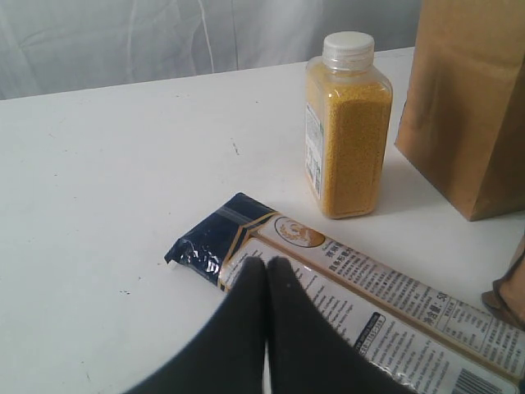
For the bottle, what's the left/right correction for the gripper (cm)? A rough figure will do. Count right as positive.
7

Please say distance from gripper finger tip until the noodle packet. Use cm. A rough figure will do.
17

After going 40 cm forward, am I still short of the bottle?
No.

